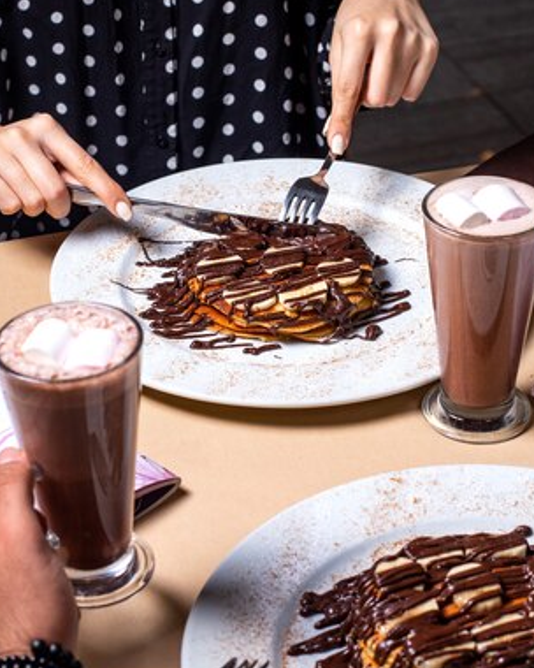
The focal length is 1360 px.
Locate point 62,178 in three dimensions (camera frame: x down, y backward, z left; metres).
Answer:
(-0.14, -1.26, 0.19)

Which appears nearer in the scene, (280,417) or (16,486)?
(16,486)

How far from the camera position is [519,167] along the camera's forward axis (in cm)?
142

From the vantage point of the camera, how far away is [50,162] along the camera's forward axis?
1.26 meters

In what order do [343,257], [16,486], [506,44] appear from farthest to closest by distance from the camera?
[506,44] → [343,257] → [16,486]

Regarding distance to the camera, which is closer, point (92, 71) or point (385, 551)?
point (385, 551)

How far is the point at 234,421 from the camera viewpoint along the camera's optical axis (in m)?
1.13

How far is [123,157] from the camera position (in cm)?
170

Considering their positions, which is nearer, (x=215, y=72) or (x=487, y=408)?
(x=487, y=408)

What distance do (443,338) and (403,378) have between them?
0.06 m

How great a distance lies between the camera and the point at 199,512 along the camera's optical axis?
3.40 feet

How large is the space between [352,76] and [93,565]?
0.63m

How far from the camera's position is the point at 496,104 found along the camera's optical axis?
3.49 meters

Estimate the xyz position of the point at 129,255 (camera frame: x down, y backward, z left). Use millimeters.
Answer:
(-75, -1310, 133)

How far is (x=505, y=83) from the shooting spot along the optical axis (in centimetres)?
357

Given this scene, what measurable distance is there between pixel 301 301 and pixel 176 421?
0.15 meters

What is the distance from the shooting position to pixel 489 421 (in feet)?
3.64

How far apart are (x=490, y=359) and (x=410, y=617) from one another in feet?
0.95

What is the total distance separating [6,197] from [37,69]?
414mm

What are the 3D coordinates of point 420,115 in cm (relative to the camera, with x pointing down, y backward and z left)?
(-55, -344, -39)

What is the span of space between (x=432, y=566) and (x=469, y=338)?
9.6 inches

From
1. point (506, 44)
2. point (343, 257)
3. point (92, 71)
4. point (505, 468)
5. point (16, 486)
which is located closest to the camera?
point (16, 486)

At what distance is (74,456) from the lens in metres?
0.89
